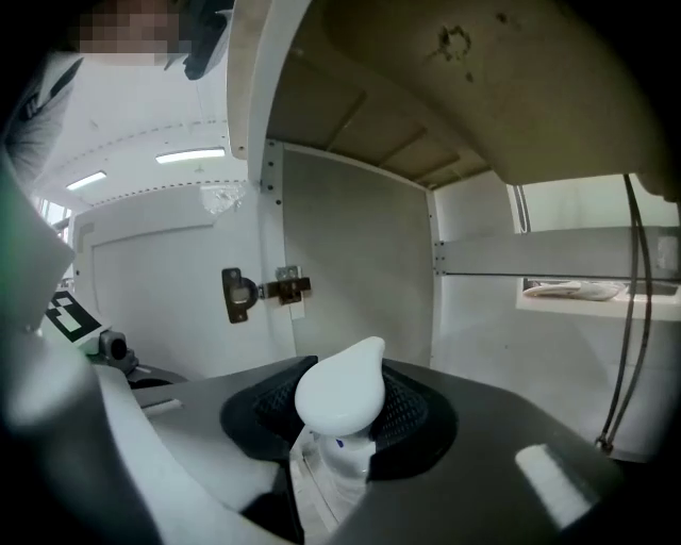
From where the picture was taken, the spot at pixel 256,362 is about 167 millimetres away.
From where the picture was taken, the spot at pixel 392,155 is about 249 millimetres away.
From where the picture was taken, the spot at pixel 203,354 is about 139 millimetres away.
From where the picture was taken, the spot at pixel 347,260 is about 255 millimetres away.
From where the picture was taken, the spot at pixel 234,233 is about 154 millimetres away.
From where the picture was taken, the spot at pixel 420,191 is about 358 millimetres away.
